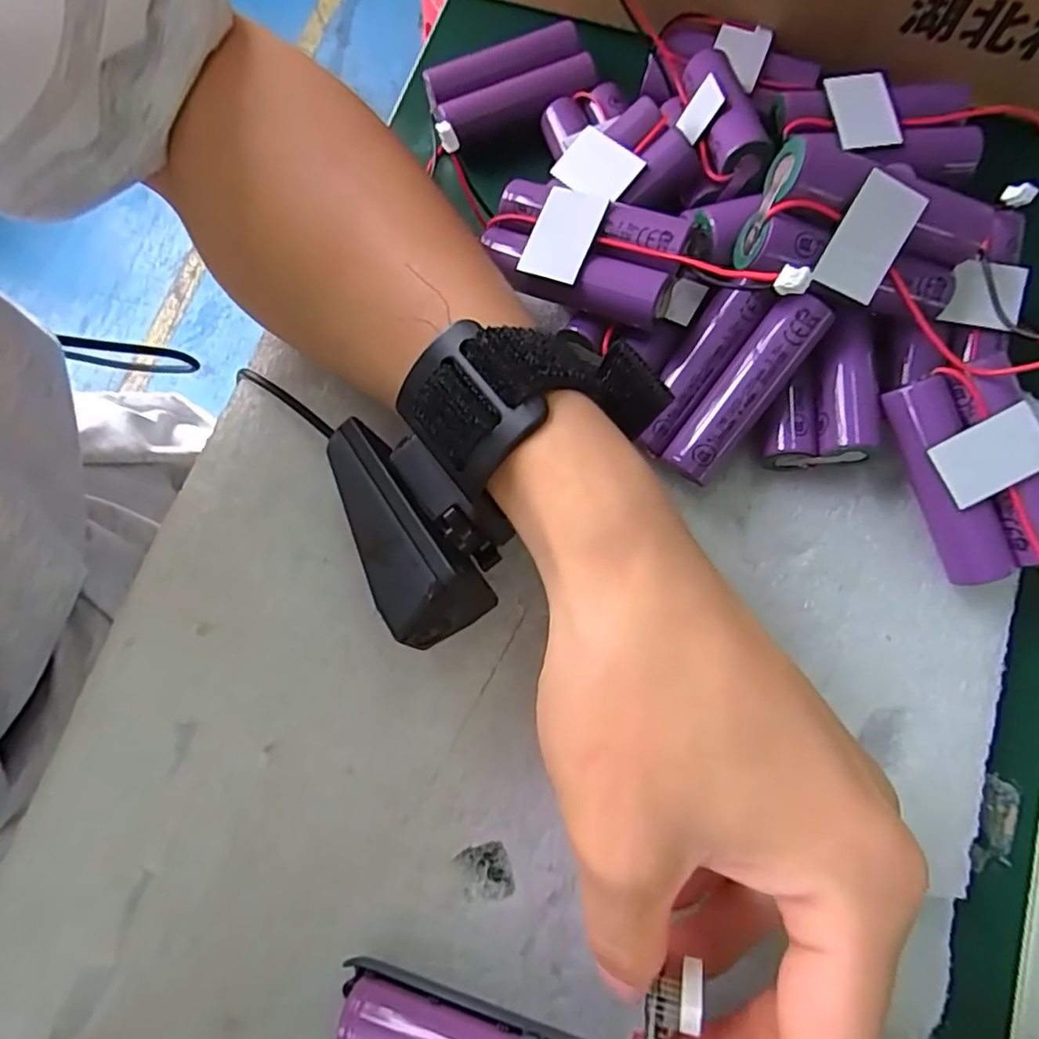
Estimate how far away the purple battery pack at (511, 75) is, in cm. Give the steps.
Edges: (431, 113), (591, 56)
Physical size ≈ 7.0 cm
Size in the image = √((591 - 431)² + (113 - 56)²) = 170 px
Focal length ≈ 620 px
Distance = focal length × physical size / size in the image = 620 × 7.0 / 170 = 25.5 cm
